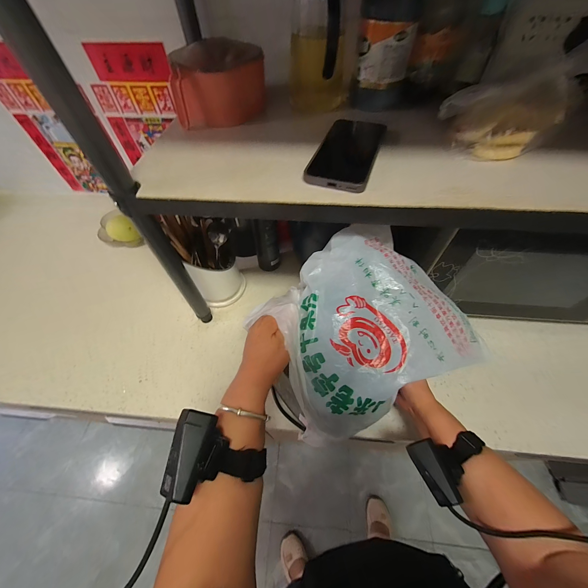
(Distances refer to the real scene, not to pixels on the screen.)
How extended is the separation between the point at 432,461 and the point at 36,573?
1.498 metres

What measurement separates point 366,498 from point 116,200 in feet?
4.102

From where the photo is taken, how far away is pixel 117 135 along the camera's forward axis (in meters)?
0.627

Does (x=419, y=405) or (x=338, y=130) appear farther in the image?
(x=338, y=130)

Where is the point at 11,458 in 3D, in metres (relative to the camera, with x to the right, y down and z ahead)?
(-1.226, 0.713, 1.086)

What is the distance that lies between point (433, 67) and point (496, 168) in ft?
0.717

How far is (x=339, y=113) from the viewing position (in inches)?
15.95

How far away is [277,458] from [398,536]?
51.2 cm

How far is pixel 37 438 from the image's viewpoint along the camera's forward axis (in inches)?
44.22

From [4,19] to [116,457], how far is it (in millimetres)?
1389

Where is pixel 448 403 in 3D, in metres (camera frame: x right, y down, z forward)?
(0.294, 0.209, 0.476)

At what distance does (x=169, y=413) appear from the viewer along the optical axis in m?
0.472

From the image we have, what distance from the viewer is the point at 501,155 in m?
0.328

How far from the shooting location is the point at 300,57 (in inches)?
15.12

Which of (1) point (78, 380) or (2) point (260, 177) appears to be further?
(1) point (78, 380)

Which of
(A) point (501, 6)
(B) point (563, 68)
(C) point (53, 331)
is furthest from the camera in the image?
(C) point (53, 331)

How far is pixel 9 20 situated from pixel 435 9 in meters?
0.489

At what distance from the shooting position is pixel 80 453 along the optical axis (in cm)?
110.1

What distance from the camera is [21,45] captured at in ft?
0.656

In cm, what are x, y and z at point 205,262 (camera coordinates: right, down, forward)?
(-19.7, -7.0, 55.7)

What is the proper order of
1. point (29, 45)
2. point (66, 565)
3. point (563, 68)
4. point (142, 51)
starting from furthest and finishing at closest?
1. point (66, 565)
2. point (142, 51)
3. point (563, 68)
4. point (29, 45)

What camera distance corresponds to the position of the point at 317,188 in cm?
30.4

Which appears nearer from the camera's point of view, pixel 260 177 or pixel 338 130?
pixel 260 177
